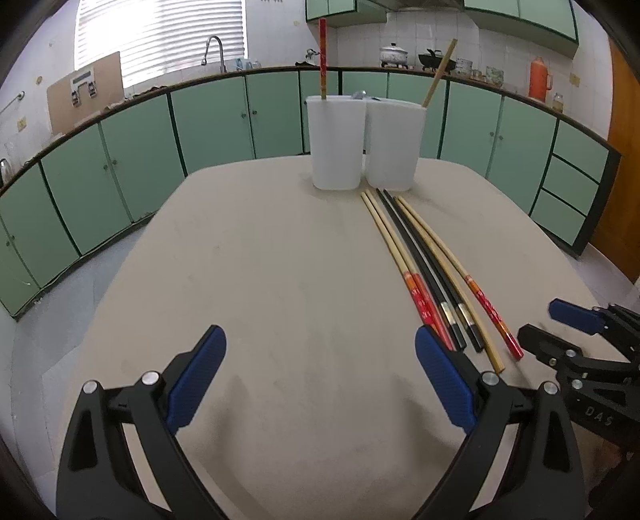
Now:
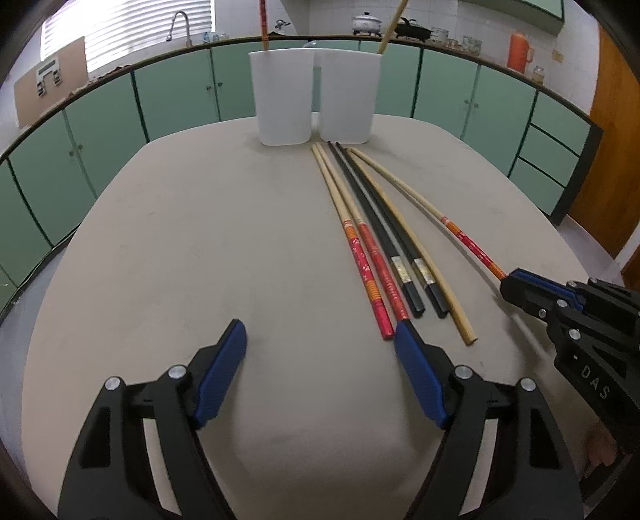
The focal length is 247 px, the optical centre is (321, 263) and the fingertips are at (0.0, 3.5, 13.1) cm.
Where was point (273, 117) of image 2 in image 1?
[328, 163]
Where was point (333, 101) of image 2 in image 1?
[382, 150]
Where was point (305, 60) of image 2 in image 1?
[358, 111]
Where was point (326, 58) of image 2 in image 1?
[377, 110]
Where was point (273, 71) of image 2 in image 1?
[330, 121]
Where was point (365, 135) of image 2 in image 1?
[409, 182]
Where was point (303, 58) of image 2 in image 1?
[357, 110]
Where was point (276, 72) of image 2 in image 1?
[332, 121]
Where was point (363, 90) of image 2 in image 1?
[409, 141]
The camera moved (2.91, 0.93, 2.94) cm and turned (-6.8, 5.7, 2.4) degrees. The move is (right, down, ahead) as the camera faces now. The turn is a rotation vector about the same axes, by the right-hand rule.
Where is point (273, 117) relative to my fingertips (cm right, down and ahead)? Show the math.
Match in image 1: (328, 163)
Lens distortion: too large to triangulate
Depth ≈ 24.0 cm
Right of the camera ≈ -5.4 cm
Down from the camera ≈ -16.6 cm
From the fingertips = (right, down, depth) − fingertips = (-5.4, -16.6, 24.0) − (0.0, 3.5, 13.1) = (-5.4, -20.1, 10.9) cm
If I closed now, would that point be between the fingertips? no
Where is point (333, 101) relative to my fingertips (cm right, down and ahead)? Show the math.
Match in image 1: (382, 150)
Lens distortion: too large to triangulate
Depth ≈ 23.5 cm
Right of the camera ≈ 1.3 cm
Down from the camera ≈ -18.2 cm
From the fingertips = (right, down, depth) − fingertips = (1.3, -18.2, 23.5) − (0.0, 3.5, 13.1) = (1.3, -21.7, 10.4) cm
If I closed now, would that point be between the fingertips? no
